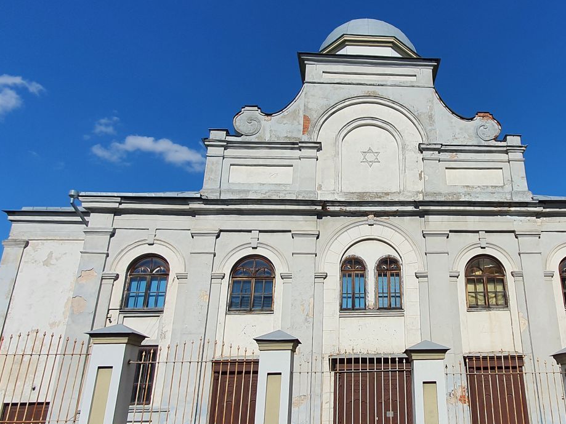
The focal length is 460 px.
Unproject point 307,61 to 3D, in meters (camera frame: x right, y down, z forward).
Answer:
(1.04, -5.35, 16.55)

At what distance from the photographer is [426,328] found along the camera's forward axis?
40.5 ft

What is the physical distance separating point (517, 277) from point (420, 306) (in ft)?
10.3

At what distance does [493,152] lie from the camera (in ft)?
46.9

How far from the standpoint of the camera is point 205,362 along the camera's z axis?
38.6 ft

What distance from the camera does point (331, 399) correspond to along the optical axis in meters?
12.1

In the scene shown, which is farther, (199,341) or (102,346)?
(199,341)

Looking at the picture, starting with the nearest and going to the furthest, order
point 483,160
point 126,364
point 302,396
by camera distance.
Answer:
1. point 126,364
2. point 302,396
3. point 483,160

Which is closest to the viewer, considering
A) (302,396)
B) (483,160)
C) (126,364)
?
(126,364)

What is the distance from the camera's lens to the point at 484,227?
1321 cm

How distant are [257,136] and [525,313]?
33.5 feet

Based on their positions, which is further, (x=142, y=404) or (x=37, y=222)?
(x=37, y=222)

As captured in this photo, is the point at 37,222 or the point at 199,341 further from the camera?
the point at 37,222

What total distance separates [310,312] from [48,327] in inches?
292

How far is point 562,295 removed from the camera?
1218 centimetres

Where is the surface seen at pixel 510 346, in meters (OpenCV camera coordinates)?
(6.49, 3.87, 11.82)

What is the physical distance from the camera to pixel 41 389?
46.2 ft

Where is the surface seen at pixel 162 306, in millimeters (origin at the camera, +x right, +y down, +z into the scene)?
(-3157, 2698, 14135)

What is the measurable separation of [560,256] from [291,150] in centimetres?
934

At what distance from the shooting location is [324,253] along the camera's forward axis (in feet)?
45.3

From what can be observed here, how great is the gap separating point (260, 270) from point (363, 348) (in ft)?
12.5

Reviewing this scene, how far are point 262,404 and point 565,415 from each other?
8.18 meters

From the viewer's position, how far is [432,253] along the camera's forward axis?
13140mm
